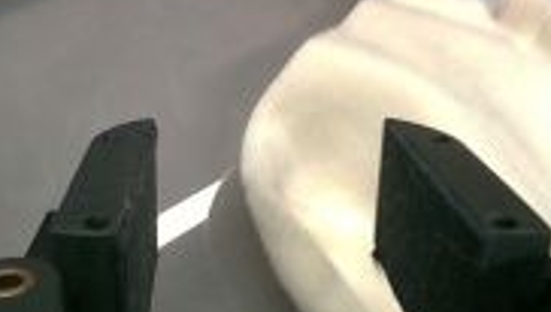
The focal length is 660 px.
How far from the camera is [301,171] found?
11.6 cm

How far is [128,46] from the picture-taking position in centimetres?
15.6

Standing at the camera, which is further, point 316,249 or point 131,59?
point 131,59

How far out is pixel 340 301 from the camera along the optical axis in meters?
0.102

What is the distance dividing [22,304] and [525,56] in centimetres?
13.1

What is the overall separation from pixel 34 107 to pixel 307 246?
0.073 meters

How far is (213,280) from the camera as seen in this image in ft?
0.437

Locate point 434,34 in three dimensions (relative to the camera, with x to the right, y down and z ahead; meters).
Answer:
(0.034, -0.027, 0.148)

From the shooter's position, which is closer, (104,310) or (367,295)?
(104,310)

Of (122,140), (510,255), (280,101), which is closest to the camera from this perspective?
(510,255)

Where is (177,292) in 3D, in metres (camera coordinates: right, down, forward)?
(-0.020, 0.027, 0.129)

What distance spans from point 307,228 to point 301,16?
8.5 centimetres

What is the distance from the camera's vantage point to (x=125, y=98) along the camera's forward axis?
14.8 centimetres

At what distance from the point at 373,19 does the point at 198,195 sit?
0.054 metres

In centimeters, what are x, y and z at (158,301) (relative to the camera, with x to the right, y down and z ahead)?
(-2.3, 2.8, 12.7)

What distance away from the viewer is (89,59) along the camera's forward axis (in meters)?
0.151

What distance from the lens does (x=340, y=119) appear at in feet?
0.398

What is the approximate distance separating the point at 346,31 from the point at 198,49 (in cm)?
4.0

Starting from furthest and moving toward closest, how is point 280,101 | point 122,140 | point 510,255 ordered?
point 280,101, point 122,140, point 510,255

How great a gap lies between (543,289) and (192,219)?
0.260ft

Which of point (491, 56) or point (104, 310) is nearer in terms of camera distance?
point (104, 310)

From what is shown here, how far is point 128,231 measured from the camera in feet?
0.258

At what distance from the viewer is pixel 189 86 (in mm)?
155
